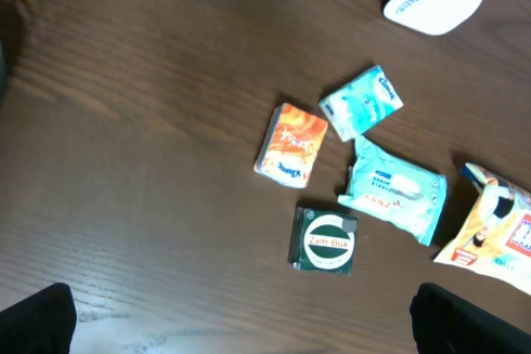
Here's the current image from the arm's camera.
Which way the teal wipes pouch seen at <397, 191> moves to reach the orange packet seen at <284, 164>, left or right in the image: left.
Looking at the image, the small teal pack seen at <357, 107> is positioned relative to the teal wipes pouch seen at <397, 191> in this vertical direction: up.
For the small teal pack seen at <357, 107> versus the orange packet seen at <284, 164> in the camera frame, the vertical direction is up.
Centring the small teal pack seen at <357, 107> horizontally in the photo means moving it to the left.
